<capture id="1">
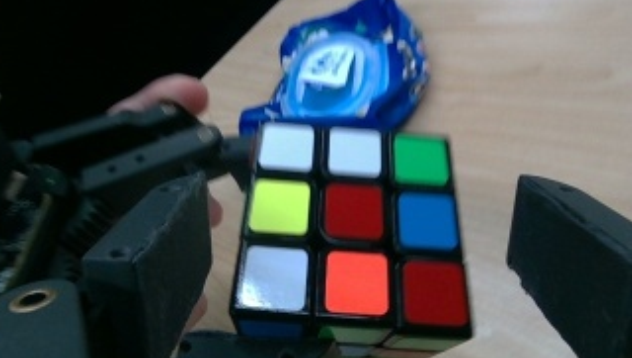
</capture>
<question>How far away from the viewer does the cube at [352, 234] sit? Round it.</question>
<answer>4 in</answer>
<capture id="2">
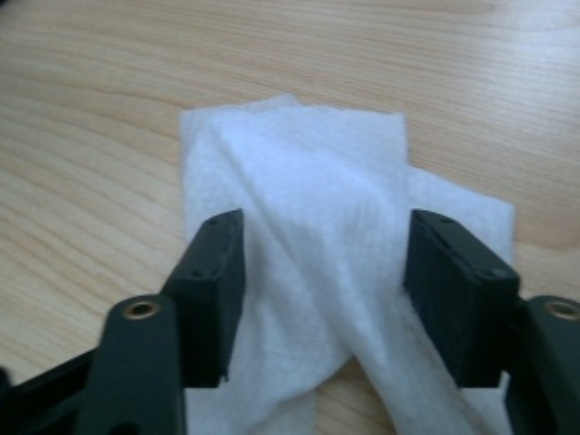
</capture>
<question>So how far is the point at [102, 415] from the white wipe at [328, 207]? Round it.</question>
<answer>3 in</answer>
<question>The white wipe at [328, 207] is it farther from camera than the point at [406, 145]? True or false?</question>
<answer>false</answer>
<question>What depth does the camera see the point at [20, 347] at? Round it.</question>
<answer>5 in</answer>
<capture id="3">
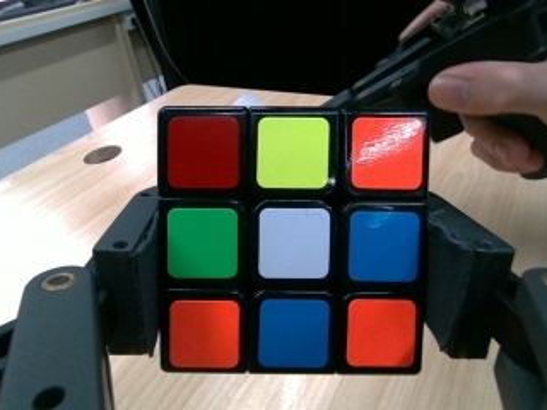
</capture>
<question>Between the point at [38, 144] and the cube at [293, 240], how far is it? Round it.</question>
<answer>69 in</answer>
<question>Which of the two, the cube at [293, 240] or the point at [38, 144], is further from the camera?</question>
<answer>the point at [38, 144]</answer>
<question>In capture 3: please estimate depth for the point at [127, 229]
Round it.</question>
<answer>3 in</answer>
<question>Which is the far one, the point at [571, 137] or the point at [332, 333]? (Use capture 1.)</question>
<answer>the point at [571, 137]</answer>
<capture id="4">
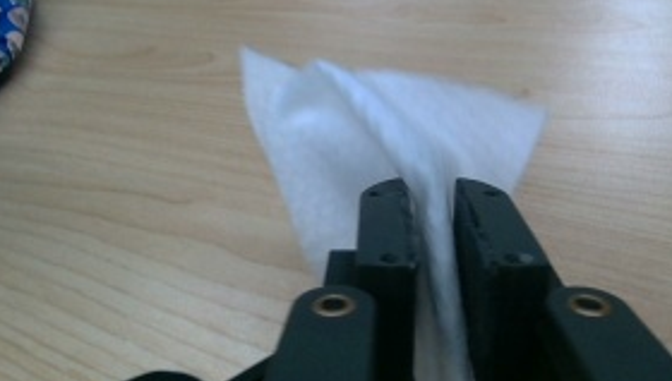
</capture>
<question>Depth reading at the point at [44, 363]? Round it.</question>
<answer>7 in</answer>
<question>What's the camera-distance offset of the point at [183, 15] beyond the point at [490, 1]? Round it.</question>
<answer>2 in</answer>
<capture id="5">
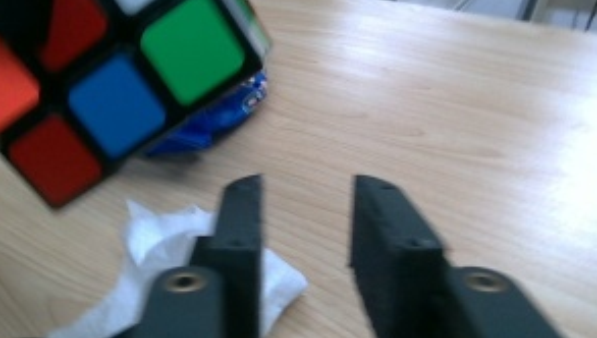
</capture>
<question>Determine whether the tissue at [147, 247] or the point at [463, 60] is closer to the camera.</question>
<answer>the tissue at [147, 247]</answer>
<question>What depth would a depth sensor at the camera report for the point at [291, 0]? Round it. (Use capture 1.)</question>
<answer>22 in</answer>
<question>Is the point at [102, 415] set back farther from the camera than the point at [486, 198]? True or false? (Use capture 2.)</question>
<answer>false</answer>
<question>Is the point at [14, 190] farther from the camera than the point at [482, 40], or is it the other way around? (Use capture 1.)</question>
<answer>the point at [482, 40]</answer>
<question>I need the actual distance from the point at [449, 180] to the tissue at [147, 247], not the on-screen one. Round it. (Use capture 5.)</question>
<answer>7 in</answer>
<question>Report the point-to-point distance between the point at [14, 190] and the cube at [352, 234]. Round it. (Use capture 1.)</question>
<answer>4 in</answer>
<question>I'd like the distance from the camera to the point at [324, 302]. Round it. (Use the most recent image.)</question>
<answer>8 in</answer>
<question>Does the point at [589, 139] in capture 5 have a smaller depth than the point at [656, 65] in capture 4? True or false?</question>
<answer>false</answer>
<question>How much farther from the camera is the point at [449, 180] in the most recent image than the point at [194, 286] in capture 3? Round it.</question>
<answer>7 in</answer>
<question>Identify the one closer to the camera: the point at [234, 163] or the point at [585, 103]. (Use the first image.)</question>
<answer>the point at [234, 163]</answer>
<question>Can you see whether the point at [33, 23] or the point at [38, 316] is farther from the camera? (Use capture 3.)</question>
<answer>the point at [33, 23]</answer>
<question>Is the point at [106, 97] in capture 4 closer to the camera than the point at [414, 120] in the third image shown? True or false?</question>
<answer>false</answer>
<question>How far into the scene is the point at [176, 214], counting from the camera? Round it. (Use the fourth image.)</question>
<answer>8 in</answer>
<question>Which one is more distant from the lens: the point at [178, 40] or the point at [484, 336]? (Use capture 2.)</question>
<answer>the point at [178, 40]</answer>
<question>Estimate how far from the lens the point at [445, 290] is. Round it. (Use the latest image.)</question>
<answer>3 in</answer>
